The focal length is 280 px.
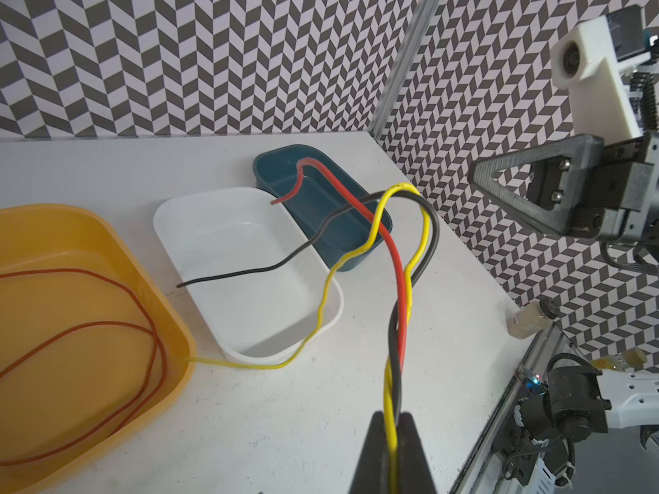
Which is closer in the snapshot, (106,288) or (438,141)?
(106,288)

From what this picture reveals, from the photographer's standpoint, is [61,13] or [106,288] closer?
[106,288]

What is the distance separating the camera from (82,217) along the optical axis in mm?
382

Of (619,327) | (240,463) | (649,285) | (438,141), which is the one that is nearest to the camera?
(240,463)

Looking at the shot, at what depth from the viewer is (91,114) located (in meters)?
0.547

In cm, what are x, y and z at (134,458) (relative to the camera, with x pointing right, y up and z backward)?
(-19.0, -19.8, -30.6)

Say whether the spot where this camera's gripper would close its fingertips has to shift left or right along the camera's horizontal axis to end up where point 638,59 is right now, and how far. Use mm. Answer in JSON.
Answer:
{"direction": "right", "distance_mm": 191}

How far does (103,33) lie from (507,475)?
2.796 feet

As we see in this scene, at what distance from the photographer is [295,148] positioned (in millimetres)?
605

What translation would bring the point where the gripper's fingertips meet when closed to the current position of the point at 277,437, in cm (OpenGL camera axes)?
(-7.9, -16.1, -25.3)

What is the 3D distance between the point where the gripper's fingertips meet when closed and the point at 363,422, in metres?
0.337

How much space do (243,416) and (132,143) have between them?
0.467 m

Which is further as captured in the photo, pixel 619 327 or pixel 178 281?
pixel 619 327

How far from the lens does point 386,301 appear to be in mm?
530

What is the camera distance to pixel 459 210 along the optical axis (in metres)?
0.756

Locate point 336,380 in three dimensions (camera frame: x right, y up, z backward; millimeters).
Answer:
(13, -186, -403)

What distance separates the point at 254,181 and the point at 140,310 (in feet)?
0.989

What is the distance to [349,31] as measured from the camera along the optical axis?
2.159 ft

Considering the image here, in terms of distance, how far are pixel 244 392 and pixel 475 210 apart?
2.229 feet

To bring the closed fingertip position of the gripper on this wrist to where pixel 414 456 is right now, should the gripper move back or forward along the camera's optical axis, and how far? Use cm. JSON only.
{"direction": "back", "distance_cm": 2.4}

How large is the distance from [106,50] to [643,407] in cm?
88.1

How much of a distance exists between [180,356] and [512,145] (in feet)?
2.451

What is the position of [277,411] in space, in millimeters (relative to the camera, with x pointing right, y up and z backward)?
(-63, -198, -360)

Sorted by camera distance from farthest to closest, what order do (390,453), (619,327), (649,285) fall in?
1. (619,327)
2. (649,285)
3. (390,453)

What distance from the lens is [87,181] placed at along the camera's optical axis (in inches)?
19.36

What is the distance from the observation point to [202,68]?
0.572m

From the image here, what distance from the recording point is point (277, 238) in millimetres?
506
